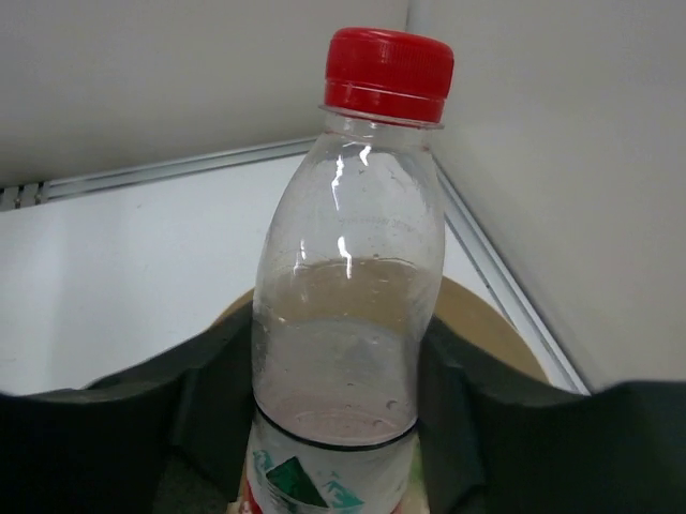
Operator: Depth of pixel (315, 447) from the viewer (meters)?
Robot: 0.118 m.
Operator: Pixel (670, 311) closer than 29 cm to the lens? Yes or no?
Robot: No.
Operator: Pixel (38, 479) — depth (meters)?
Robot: 0.047 m, roughly.
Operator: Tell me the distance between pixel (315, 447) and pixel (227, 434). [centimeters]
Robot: About 2.7 cm.
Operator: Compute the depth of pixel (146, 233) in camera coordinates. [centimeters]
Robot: Estimated at 62.8 cm.
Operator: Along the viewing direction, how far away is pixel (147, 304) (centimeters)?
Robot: Close to 55.3 cm.
